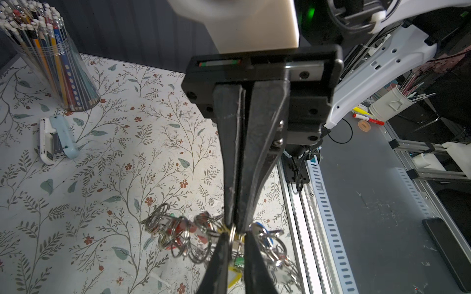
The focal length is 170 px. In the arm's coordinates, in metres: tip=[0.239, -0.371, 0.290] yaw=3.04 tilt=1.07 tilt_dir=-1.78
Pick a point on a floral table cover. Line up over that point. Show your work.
Floral table cover: pixel (77, 245)
Going straight down, the gripper lands at: (205, 260)
Error right in the picture: about -0.221 m
Error up in the picture: about 0.020 m
Picture right, in the arm's axes = (cos(yaw), sin(yaw)) = (cos(3.04), sin(3.04)) = (-0.995, 0.101)
Picture up, in the arm's axes = (-sin(yaw), cos(yaw)) = (-0.101, -0.995)
Move = error right * picture right + error up * picture up = -0.221 * (-0.995, 0.101) + 0.020 * (-0.101, -0.995) = (0.218, -0.042) m
Target = tip + move = (0.239, -0.371) + (0.218, -0.042) = (0.457, -0.413) m
Length of the move = sqrt(0.218^2 + (-0.042)^2) = 0.222 m
Lined up before moving (within 0.02 m)? 0.222 >= 0.02, so no
